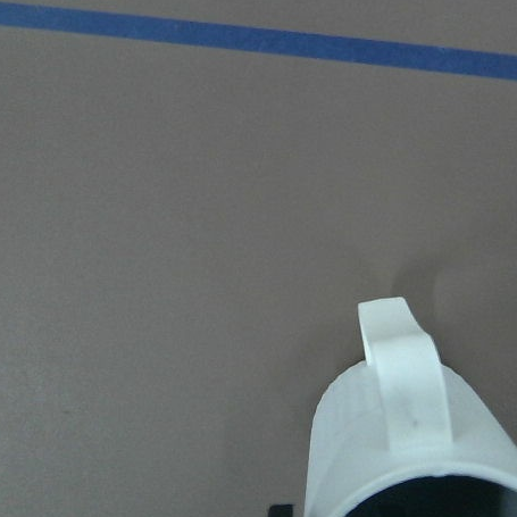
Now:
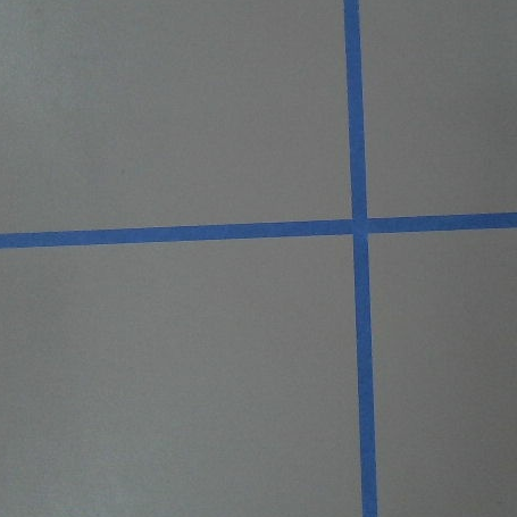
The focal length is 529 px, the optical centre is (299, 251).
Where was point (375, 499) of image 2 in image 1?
out of view
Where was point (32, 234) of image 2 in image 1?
out of view
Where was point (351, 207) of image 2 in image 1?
out of view
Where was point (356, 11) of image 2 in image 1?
out of view
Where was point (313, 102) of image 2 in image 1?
out of view
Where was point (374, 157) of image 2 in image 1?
out of view
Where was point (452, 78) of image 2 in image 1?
out of view
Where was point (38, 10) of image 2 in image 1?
out of view
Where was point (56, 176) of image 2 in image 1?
out of view
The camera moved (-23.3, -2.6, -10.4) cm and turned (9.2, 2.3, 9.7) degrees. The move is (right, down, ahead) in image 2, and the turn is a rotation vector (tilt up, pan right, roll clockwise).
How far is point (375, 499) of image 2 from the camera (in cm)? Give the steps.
Match in image 1: out of view, so can't triangulate
Estimated depth ≈ 34.3 cm
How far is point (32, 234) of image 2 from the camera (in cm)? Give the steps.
Match in image 1: out of view, so can't triangulate
Estimated depth ≈ 36.0 cm
